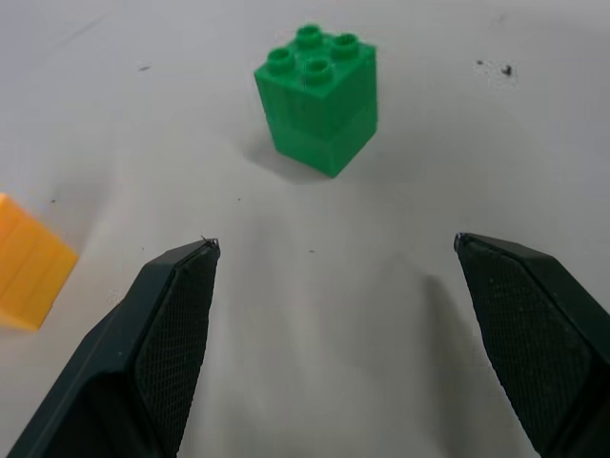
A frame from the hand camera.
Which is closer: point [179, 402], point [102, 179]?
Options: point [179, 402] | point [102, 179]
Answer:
point [179, 402]
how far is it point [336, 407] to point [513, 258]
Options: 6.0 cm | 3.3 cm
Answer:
6.0 cm
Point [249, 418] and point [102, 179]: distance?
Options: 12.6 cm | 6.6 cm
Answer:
12.6 cm
